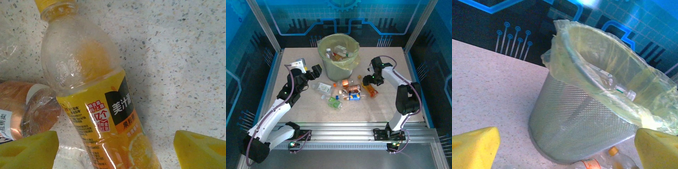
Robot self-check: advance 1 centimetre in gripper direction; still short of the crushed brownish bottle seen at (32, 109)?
Yes.
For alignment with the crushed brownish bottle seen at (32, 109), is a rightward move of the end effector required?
No.
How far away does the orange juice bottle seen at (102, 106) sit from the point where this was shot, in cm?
10.1 centimetres or so.
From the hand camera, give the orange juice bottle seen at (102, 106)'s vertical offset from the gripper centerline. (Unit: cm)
Should be 1.4 centimetres up.
